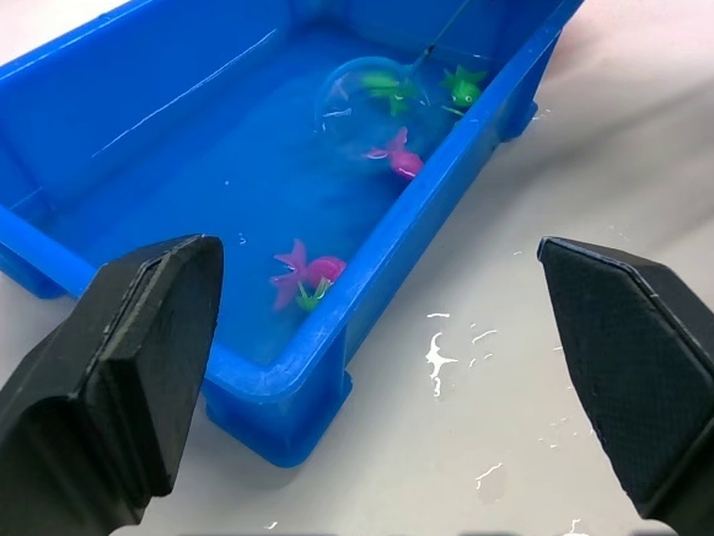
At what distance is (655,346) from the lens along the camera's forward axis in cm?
6.4

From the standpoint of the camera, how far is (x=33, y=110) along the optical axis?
8.73 inches

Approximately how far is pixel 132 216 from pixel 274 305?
9.4 cm

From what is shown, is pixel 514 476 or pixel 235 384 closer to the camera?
pixel 235 384

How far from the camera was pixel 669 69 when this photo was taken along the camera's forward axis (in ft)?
1.205

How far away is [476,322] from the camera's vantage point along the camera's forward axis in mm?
232

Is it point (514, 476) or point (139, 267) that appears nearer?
point (139, 267)

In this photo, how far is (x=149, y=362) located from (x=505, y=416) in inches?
7.04

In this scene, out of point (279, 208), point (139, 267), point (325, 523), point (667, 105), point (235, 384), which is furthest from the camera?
point (667, 105)

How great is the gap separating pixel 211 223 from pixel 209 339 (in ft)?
0.583

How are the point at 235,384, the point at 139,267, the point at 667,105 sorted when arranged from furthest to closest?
the point at 667,105, the point at 235,384, the point at 139,267

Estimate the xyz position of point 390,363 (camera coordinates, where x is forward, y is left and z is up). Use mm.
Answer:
(220, -15, -43)

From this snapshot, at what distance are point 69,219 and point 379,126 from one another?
0.598ft

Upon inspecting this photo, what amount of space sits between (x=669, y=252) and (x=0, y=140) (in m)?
0.343

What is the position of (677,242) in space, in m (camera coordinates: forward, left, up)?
(0.269, -0.181, 0.014)

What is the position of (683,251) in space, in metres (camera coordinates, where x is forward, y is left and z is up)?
(0.266, -0.182, 0.009)

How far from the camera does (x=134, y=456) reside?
0.204 ft

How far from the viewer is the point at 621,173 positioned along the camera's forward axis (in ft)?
0.978

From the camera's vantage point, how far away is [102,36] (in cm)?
23.5

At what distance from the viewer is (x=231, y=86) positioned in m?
0.319

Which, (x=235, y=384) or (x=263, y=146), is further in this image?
(x=263, y=146)

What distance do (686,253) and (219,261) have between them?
27.1 centimetres

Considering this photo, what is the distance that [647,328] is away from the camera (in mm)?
65
